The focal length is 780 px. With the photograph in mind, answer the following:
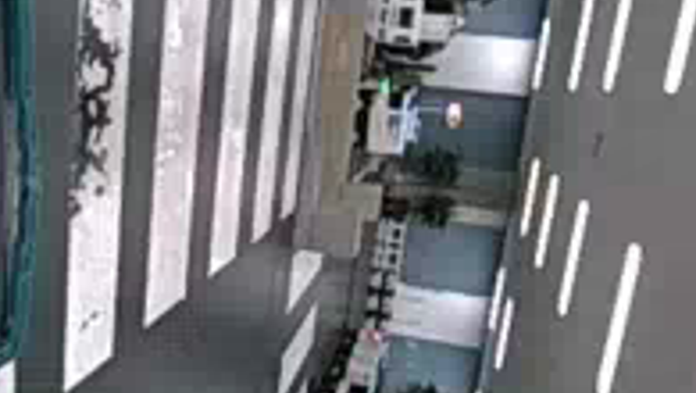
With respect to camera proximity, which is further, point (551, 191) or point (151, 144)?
point (551, 191)

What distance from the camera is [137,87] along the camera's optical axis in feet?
9.214

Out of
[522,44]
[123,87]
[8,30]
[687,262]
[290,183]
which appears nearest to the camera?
[8,30]

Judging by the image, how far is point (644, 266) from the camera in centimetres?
600.6

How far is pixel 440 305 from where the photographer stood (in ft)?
49.316

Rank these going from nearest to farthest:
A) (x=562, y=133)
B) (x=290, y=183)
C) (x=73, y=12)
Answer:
1. (x=73, y=12)
2. (x=290, y=183)
3. (x=562, y=133)

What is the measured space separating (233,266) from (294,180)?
5.454 ft

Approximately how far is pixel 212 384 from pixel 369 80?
5.401 meters

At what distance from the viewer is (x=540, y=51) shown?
1426.1 cm

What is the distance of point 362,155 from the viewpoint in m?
9.697

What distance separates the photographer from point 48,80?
214.5cm

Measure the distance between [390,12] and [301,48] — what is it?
10.939 ft

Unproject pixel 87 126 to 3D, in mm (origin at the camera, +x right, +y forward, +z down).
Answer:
(-839, 2424, -227)

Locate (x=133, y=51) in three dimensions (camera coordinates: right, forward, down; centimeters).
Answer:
(-76.4, 272.1, -51.5)

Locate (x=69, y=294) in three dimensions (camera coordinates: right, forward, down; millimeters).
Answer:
(-920, 2441, 322)

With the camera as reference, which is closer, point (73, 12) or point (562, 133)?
point (73, 12)

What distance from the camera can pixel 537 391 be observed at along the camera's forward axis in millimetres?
9093

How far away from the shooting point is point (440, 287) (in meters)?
15.036

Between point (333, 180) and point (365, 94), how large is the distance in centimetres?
191.0

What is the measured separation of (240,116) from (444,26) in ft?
19.475

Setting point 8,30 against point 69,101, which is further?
point 69,101

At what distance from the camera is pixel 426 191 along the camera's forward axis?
14.482 m

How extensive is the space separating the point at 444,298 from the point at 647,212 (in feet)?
29.555
